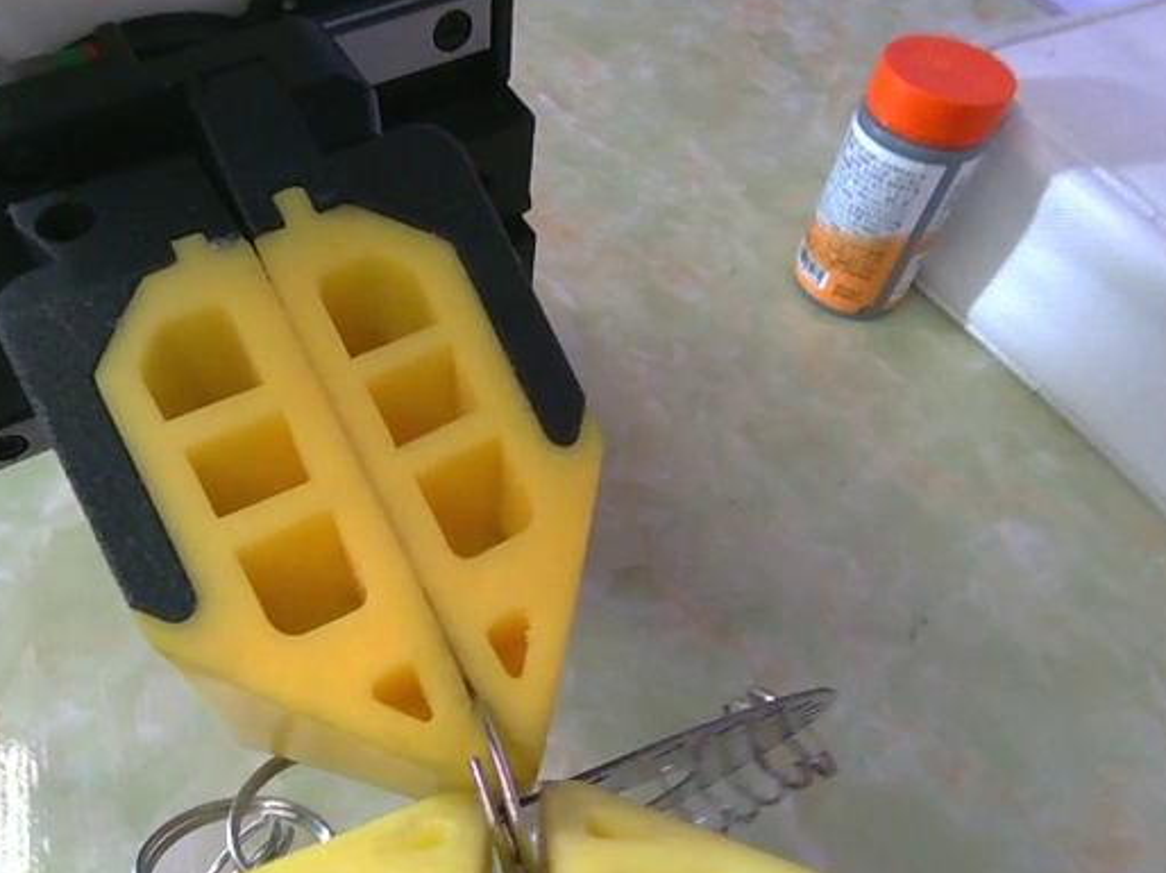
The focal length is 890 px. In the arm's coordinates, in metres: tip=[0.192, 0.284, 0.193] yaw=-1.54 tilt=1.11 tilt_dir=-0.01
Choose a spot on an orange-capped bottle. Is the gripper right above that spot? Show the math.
Orange-capped bottle: at (938, 98)
Where the gripper would land: (515, 826)
Offset right in the image ≈ 0.169 m
Offset up in the image ≈ 0.280 m
Image right, in the arm's axes = (cos(yaw), sin(yaw)) = (cos(-1.54), sin(-1.54)) = (0.031, -1.000)
Image up, in the arm's axes = (-sin(yaw), cos(yaw)) = (1.000, 0.031)
Move = offset right * image right + offset up * image up = 0.169 * (0.031, -1.000) + 0.280 * (1.000, 0.031) = (0.285, -0.160) m
Target = tip + move = (0.192, 0.284) + (0.285, -0.160) = (0.477, 0.124) m
Distance to move = sqrt(0.285^2 + (-0.160)^2) = 0.327 m
Lined up (within 0.02 m)? 0.327 >= 0.02, so no
